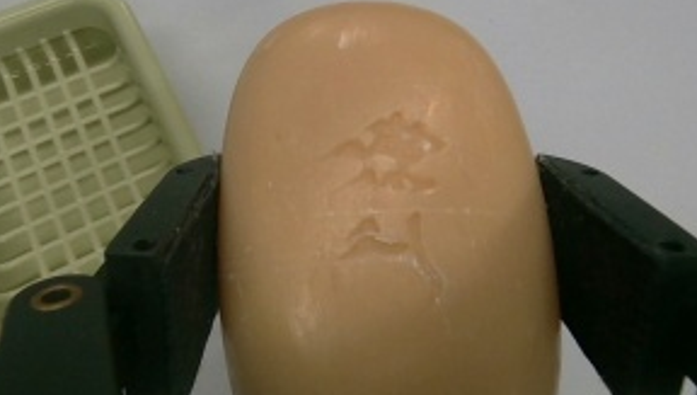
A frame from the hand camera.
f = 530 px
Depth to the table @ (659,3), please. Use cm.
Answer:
approximately 24.3 centimeters
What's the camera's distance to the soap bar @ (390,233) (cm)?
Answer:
approximately 7.5 centimeters
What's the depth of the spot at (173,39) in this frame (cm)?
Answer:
approximately 21.3 centimeters
